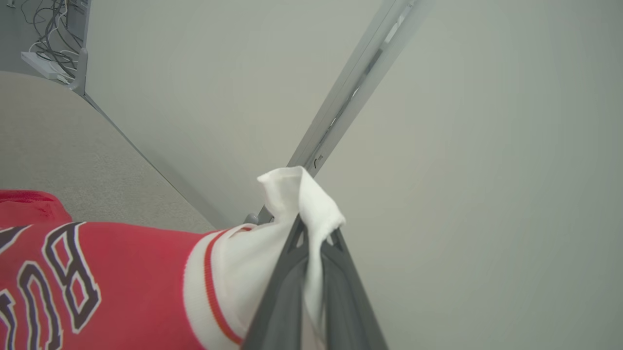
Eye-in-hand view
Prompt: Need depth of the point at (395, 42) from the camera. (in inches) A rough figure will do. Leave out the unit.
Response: 17

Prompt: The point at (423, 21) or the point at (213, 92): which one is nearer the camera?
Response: point at (423, 21)

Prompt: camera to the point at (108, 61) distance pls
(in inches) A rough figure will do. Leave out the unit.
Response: 30

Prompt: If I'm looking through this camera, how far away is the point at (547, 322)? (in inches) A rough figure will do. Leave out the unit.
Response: 17

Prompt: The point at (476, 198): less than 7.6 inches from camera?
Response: no

